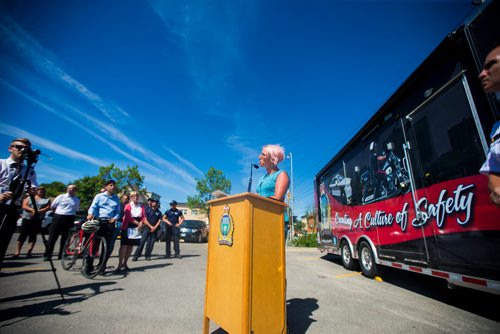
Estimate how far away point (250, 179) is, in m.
2.645
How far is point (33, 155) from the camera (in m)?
2.953
